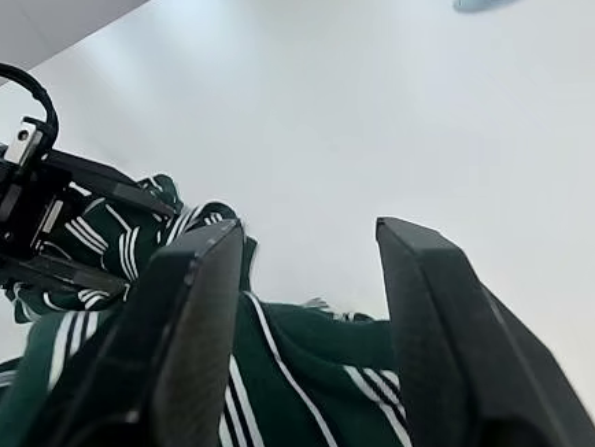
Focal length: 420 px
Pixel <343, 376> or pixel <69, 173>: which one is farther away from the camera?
pixel <69, 173>

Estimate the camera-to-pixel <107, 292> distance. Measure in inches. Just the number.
9.0

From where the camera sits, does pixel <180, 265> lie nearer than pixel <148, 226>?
yes

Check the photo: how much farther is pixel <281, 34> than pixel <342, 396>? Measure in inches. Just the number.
11.6

